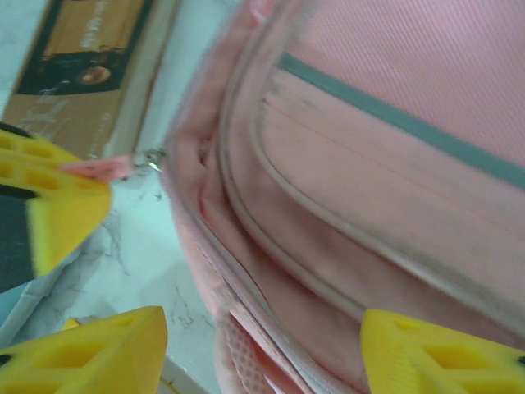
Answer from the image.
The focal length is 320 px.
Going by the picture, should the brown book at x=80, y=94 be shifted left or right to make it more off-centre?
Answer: left
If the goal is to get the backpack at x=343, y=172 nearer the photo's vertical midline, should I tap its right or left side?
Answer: right
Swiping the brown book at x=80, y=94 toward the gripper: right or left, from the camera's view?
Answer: right
